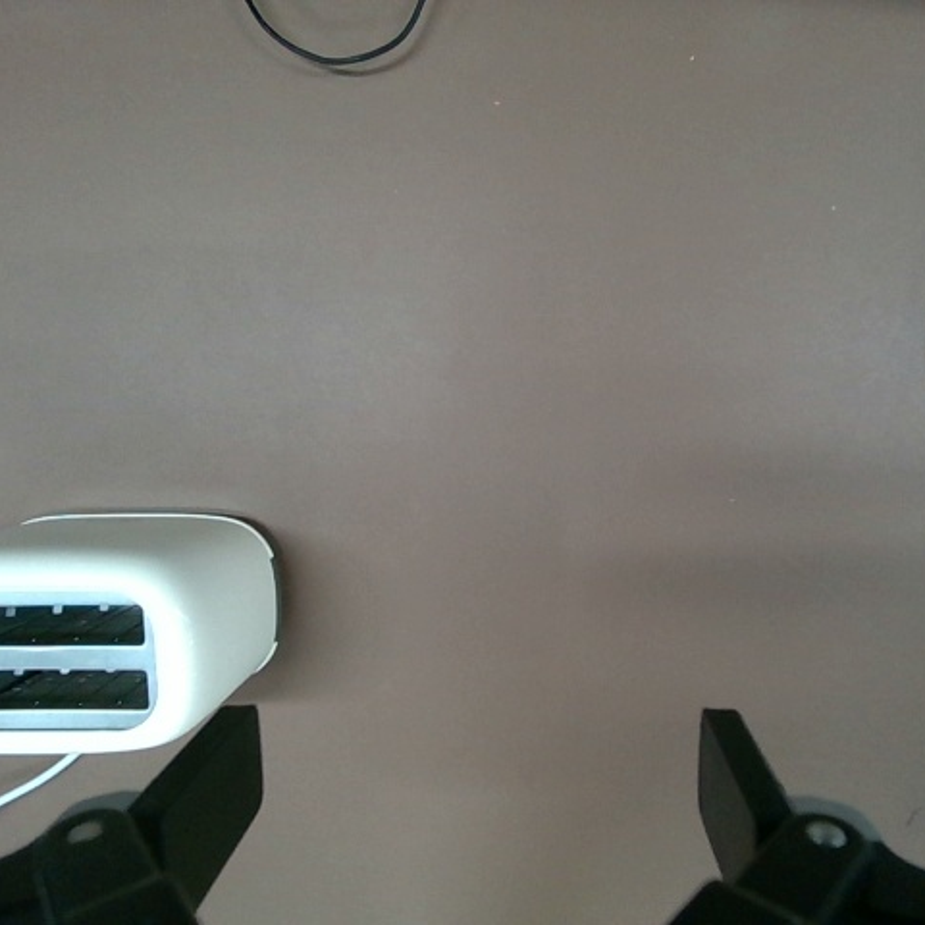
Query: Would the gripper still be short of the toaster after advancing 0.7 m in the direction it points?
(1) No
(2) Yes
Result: (1) No
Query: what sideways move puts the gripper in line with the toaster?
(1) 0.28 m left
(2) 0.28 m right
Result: (1) 0.28 m left
